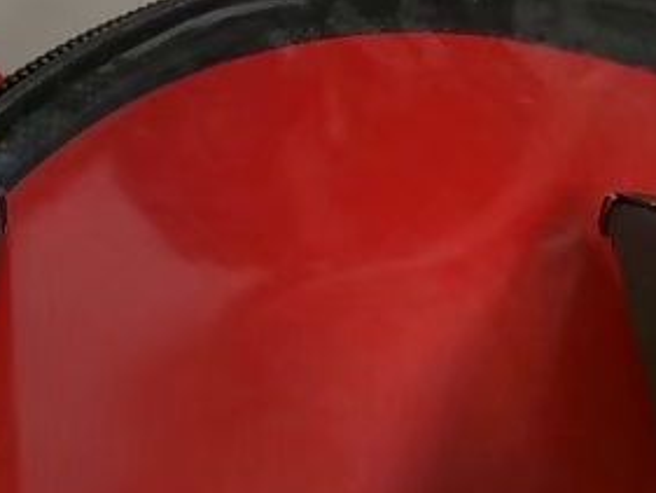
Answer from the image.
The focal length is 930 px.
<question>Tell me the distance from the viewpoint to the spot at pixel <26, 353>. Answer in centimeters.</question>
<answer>9.7 cm.</answer>
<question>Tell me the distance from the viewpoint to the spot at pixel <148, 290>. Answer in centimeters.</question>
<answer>10.4 cm.</answer>
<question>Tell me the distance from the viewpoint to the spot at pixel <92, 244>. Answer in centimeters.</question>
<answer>10.5 cm.</answer>
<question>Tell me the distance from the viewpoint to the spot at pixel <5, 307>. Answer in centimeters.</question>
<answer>9.9 cm.</answer>
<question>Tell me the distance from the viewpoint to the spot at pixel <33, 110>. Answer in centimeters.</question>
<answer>10.7 cm.</answer>
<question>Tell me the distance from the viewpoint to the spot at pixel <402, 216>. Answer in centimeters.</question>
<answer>11.3 cm.</answer>
